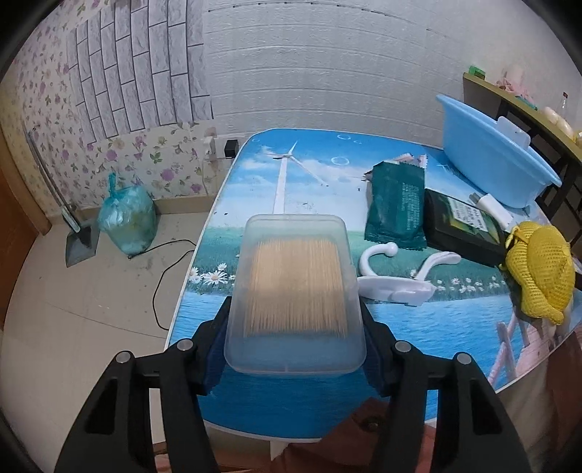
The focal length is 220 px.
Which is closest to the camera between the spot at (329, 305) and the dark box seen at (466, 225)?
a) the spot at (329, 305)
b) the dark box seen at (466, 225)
a) the spot at (329, 305)
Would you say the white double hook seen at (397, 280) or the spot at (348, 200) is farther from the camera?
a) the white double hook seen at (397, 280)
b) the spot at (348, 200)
b) the spot at (348, 200)
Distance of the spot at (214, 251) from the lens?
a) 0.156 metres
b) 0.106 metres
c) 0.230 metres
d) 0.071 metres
a) 0.156 metres
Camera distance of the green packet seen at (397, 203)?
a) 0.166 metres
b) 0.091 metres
a) 0.166 metres
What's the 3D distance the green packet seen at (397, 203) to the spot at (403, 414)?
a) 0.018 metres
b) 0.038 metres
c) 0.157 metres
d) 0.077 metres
c) 0.157 metres
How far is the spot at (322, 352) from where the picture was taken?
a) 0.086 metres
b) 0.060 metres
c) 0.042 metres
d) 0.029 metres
a) 0.086 metres
